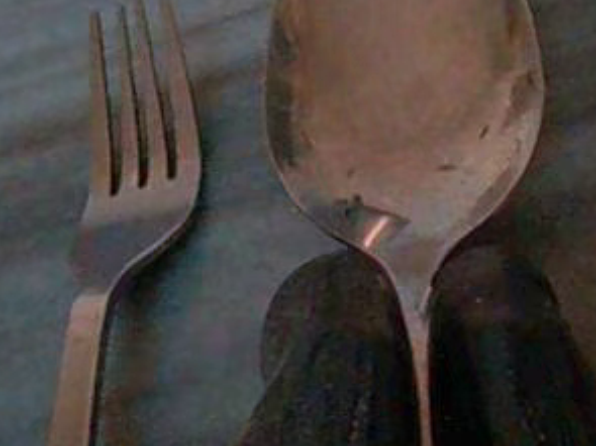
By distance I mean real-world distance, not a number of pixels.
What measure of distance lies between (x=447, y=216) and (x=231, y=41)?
0.224 feet

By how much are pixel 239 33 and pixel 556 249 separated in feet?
0.274

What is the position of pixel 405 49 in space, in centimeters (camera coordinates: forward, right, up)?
(12.6, 1.7, 2.7)

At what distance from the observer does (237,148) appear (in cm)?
13.7

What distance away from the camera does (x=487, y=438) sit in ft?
0.214

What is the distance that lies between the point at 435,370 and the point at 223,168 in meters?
0.062

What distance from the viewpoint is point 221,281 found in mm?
122

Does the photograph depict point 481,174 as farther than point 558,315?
Yes

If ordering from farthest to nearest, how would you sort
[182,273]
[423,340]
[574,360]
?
[182,273] > [423,340] > [574,360]

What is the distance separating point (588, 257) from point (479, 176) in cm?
2.0

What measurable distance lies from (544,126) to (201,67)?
70 millimetres

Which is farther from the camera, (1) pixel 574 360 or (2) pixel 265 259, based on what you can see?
(2) pixel 265 259

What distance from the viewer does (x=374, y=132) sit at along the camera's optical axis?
0.124 metres

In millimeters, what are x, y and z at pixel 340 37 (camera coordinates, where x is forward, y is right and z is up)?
(128, 7, 29)

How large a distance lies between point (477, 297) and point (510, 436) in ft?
0.071

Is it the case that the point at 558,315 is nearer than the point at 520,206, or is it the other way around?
the point at 558,315

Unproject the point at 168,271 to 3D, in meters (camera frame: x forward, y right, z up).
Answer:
(0.128, -0.020, -0.008)

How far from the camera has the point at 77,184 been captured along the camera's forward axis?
0.151 metres

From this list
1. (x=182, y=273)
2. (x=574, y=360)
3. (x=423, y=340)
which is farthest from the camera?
(x=182, y=273)

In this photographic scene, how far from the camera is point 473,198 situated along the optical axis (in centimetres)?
11.4

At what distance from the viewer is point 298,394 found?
0.227ft

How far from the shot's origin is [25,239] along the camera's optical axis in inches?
5.74

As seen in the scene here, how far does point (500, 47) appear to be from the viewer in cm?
12.6
